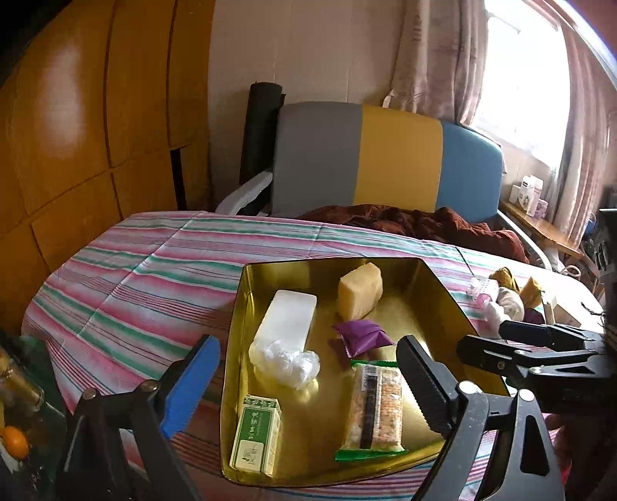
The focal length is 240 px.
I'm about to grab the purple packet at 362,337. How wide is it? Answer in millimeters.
It measures about 47 millimeters.
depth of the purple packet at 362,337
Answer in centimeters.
About 24.8 centimeters.
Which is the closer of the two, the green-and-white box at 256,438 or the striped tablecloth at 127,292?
The green-and-white box, it seems.
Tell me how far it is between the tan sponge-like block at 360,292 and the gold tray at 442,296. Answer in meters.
They're about 0.120 meters apart.
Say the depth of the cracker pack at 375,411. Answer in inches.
7.0 inches, roughly.
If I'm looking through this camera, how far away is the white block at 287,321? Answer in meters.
0.270 meters from the camera.
